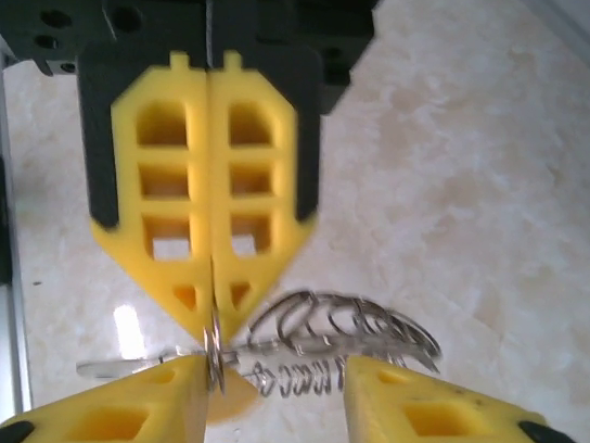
[request] how far away is the spot at (566, 225) from the spot at (295, 265)
In cm, please. Answer in a sentence.
[reply] The Euclidean distance from the spot at (295, 265) to the spot at (566, 225) measures 27.0 centimetres.
[request] how far away is the spot at (385, 22) from the spot at (510, 90)
In cm, please. Answer in a sentence.
[reply] The Euclidean distance from the spot at (510, 90) to the spot at (385, 22) measures 18.5 centimetres.
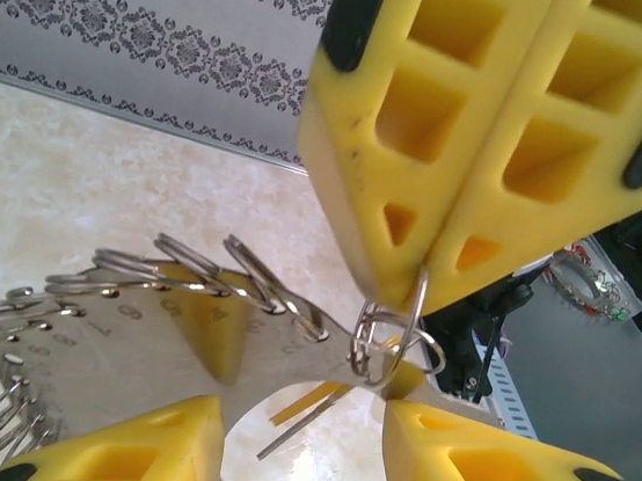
[request] how far away is the spot at (217, 151) from the spot at (417, 358)
In cm, please. Answer in a sentence.
[reply] The Euclidean distance from the spot at (417, 358) to the spot at (217, 151) measures 37.0 centimetres.
[request] how far away is the spot at (604, 359) from the spot at (588, 169)
In cm, please. Answer in a sentence.
[reply] The Euclidean distance from the spot at (588, 169) to the spot at (604, 359) measures 76.0 centimetres.
